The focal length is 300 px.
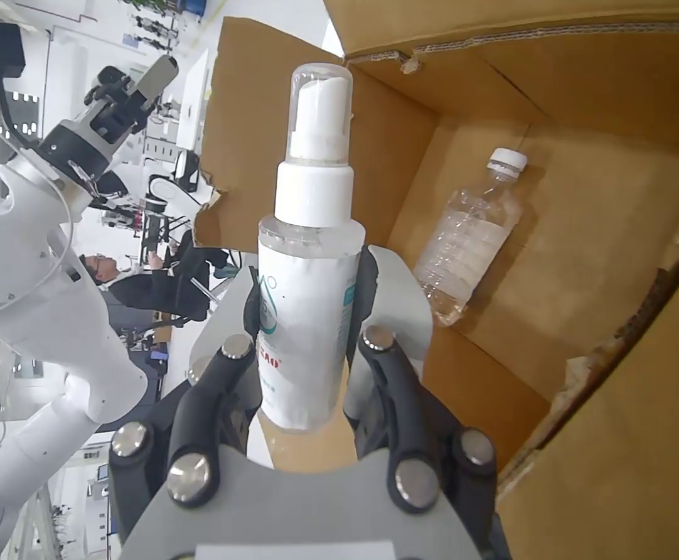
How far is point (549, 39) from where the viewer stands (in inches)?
5.90

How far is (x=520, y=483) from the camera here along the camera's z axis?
14.3cm

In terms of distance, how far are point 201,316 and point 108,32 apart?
6.30 m

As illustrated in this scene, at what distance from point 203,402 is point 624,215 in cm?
31.5

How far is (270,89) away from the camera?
0.28 m

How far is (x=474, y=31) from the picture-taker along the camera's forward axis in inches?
6.81

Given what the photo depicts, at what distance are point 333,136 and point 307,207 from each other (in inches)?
0.91

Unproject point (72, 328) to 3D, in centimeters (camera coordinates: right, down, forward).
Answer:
(-30.8, 5.6, 31.2)

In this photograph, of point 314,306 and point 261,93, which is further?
point 261,93

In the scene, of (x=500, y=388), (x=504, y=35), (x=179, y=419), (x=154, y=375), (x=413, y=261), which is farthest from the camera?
(x=154, y=375)

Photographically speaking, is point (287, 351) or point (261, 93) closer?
point (287, 351)

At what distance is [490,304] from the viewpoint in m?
0.32

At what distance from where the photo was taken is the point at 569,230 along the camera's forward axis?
0.27 meters

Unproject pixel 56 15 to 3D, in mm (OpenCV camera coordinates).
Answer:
(-4838, -4560, 4118)

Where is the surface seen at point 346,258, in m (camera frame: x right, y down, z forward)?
(0.002, -0.007, 0.101)

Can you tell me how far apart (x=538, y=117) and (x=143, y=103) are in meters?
0.37

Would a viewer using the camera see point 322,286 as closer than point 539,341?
Yes

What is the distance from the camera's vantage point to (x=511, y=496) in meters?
0.14

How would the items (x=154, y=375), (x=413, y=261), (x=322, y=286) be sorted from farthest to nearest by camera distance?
1. (x=154, y=375)
2. (x=413, y=261)
3. (x=322, y=286)

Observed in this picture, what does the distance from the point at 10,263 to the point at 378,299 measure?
33.8 cm

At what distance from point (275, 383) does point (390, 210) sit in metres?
0.34

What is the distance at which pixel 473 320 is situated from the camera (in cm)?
33.3

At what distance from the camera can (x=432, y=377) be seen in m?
0.25
